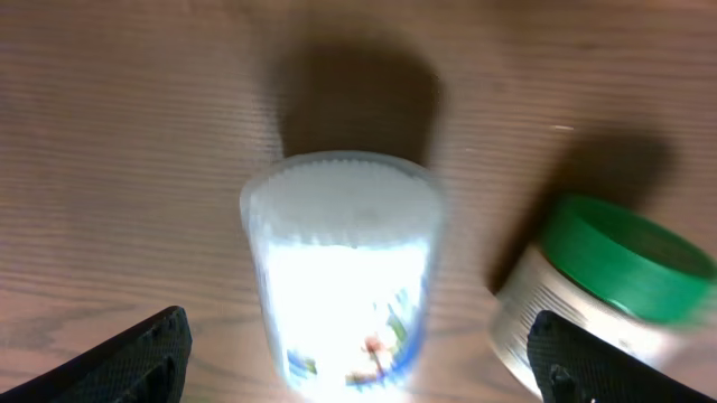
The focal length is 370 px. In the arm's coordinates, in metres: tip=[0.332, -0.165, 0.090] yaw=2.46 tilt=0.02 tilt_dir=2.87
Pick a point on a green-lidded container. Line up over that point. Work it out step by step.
Green-lidded container: pixel (629, 261)
Going straight down, the gripper lands at: (356, 272)
Offset right in the picture ≈ 0.102 m
Offset up in the picture ≈ -0.005 m (as if seen from straight overhead; perspective puts the point's pixel above the landing spot)
Picture right, in the arm's axes = (cos(yaw), sin(yaw)) = (cos(2.46), sin(2.46)) = (-0.777, 0.630)
Picture up, in the arm's axes = (-sin(yaw), cos(yaw)) = (-0.630, -0.777)
Move = offset right * picture right + offset up * picture up = 0.102 * (-0.777, 0.630) + (-0.005) * (-0.630, -0.777) = (-0.076, 0.068) m
New position = tip + move = (0.332, -0.165) + (-0.076, 0.068) = (0.256, -0.097) m
Length of the move = sqrt((-0.076)^2 + 0.068^2) = 0.102 m
Lined up already (within 0.02 m)? 0.102 >= 0.02, so no
